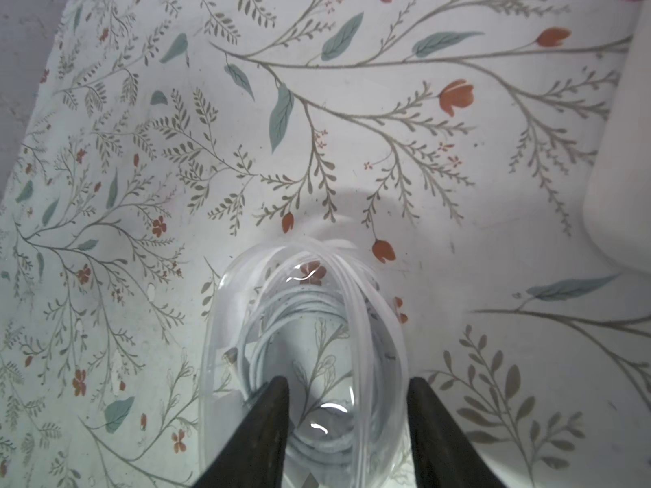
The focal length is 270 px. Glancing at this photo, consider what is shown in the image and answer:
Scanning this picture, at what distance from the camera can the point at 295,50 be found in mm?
170

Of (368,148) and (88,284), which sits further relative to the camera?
(88,284)

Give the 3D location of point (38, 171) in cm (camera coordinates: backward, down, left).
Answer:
(-30.2, -6.9, 29.1)

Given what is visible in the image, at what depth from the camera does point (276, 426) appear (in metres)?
0.083

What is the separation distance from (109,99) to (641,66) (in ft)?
1.173

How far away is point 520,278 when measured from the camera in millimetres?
102

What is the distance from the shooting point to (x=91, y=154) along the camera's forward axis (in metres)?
0.260

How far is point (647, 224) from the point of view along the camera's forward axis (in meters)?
0.084

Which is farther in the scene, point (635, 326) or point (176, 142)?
point (176, 142)

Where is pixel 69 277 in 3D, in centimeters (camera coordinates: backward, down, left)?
(-24.9, 2.7, 21.4)

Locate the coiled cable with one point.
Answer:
(299, 301)

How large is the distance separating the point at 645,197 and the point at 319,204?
0.130 metres

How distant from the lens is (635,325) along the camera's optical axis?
0.085 meters

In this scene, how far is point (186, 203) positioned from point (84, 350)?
0.452ft

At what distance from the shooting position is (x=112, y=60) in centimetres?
26.7

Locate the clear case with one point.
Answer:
[213,358]

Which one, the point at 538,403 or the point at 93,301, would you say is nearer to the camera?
the point at 538,403

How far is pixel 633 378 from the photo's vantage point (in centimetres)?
8.4

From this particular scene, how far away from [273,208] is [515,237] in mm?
122
